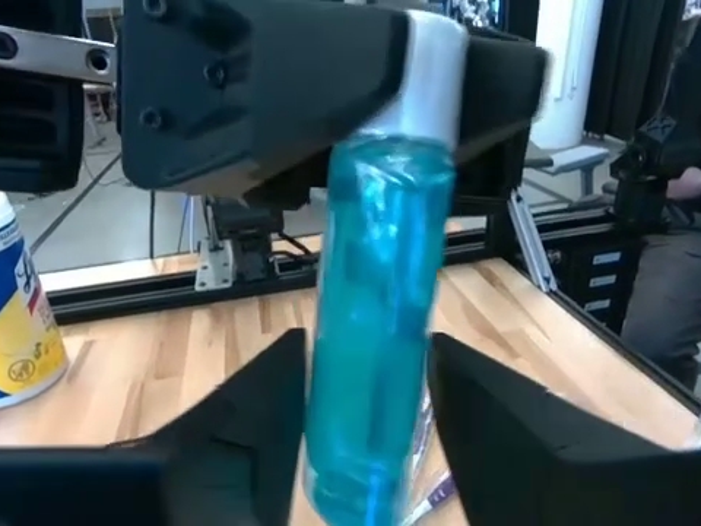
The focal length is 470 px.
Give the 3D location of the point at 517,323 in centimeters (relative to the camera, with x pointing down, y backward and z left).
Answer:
(7.8, -62.1, -21.4)

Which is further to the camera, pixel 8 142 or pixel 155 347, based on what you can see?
pixel 155 347

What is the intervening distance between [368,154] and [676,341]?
119.8 cm

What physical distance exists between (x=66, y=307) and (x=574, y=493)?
795mm

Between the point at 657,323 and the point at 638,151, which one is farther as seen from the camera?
the point at 657,323

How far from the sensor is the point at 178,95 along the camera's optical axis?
0.112 meters

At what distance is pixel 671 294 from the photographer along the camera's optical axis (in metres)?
1.078

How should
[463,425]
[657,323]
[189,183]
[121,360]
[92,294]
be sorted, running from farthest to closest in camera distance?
[657,323] → [92,294] → [121,360] → [189,183] → [463,425]

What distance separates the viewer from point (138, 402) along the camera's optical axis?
1.703ft

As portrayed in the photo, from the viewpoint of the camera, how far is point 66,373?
1.884 feet

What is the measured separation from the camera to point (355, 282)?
91 millimetres

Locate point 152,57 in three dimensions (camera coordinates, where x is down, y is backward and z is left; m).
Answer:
(-0.049, -0.110, 0.047)

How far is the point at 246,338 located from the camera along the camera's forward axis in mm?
625

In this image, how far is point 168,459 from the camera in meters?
0.034

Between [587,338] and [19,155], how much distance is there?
604mm

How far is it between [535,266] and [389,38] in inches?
26.46

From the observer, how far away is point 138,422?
0.489 m

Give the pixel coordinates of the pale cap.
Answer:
[433, 85]
